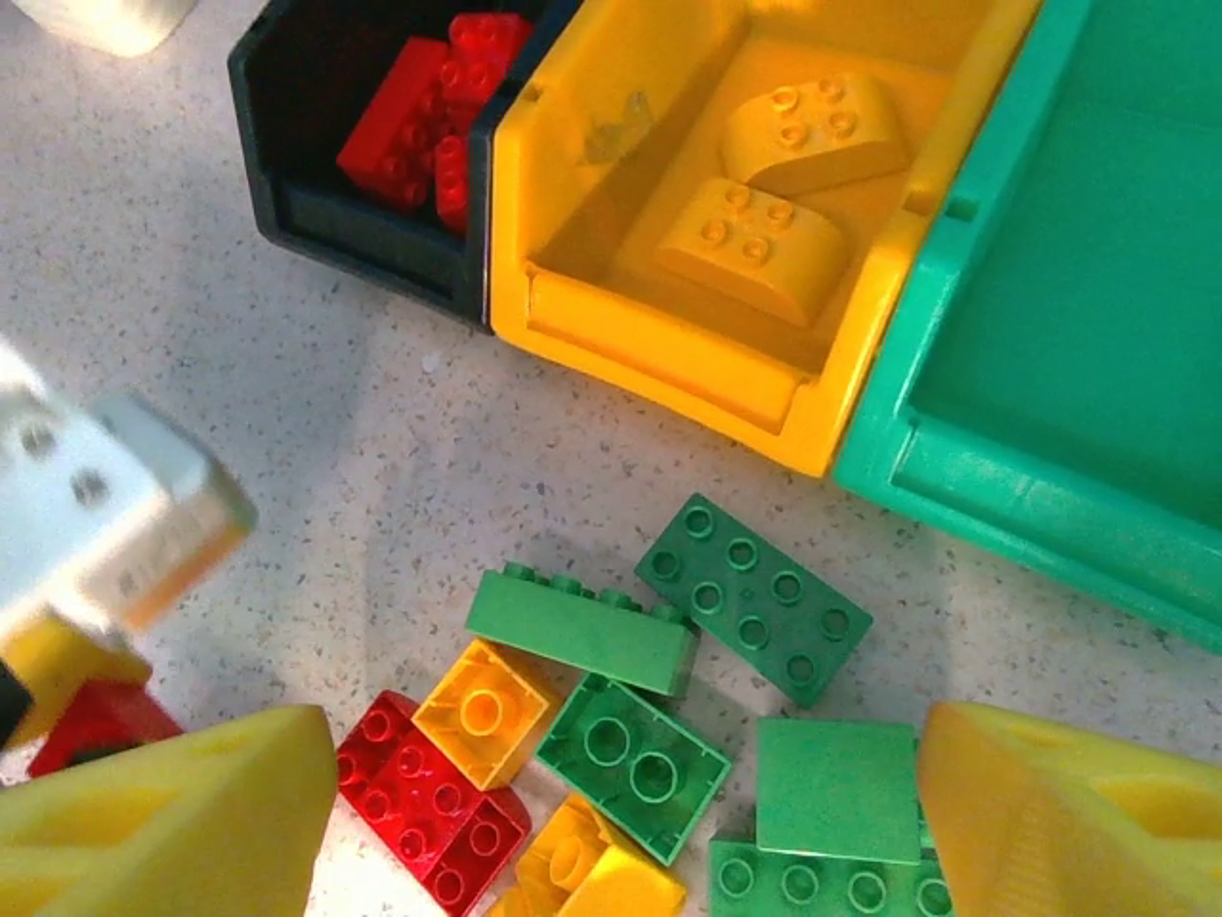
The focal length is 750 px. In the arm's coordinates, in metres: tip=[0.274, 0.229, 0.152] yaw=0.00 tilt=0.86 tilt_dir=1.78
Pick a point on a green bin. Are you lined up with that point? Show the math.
Green bin: at (1070, 325)
Spot straight below the gripper: (727, 752)
Gap right in the picture ≈ 0.114 m
Gap up in the picture ≈ 0.124 m
Picture right, in the arm's axes = (cos(yaw), sin(yaw)) = (cos(0.00), sin(0.00)) = (1.000, 0.000)
Picture up, in the arm's axes = (-sin(yaw), cos(yaw)) = (0.000, 1.000)
Move = gap right × picture right + gap up × picture up = 0.114 × (1.000, 0.000) + 0.124 × (0.000, 1.000) = (0.114, 0.124) m
Target = tip + move = (0.274, 0.229) + (0.114, 0.124) = (0.388, 0.353) m
Distance to move = √(0.114² + 0.124²) = 0.168 m
Lined up (within 0.02 m)? 0.168 ≥ 0.02, so no
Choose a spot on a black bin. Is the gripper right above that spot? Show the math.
Black bin: at (363, 211)
Spot straight below the gripper: (727, 752)
Gap right in the picture ≈ -0.115 m
Gap up in the picture ≈ 0.182 m
Picture right, in the arm's axes = (cos(yaw), sin(yaw)) = (cos(0.00), sin(0.00)) = (1.000, 0.000)
Picture up, in the arm's axes = (-sin(yaw), cos(yaw)) = (0.000, 1.000)
Move = gap right × picture right + gap up × picture up = -0.115 × (1.000, 0.000) + 0.182 × (0.000, 1.000) = (-0.115, 0.182) m
Target = tip + move = (0.274, 0.229) + (-0.115, 0.182) = (0.159, 0.411) m
Distance to move = √((-0.115)² + 0.182²) = 0.215 m
Lined up (within 0.02 m)? 0.215 ≥ 0.02, so no
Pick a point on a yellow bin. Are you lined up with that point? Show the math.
Yellow bin: at (650, 354)
Spot straight below the gripper: (727, 752)
Gap right in the picture ≈ -0.014 m
Gap up in the picture ≈ 0.113 m
Picture right, in the arm's axes = (cos(yaw), sin(yaw)) = (cos(0.00), sin(0.00)) = (1.000, 0.000)
Picture up, in the arm's axes = (-sin(yaw), cos(yaw)) = (0.000, 1.000)
Move = gap right × picture right + gap up × picture up = -0.014 × (1.000, 0.000) + 0.113 × (0.000, 1.000) = (-0.014, 0.113) m
Target = tip + move = (0.274, 0.229) + (-0.014, 0.113) = (0.260, 0.342) m
Distance to move = √((-0.014)² + 0.113²) = 0.114 m
Lined up (within 0.02 m)? 0.114 ≥ 0.02, so no
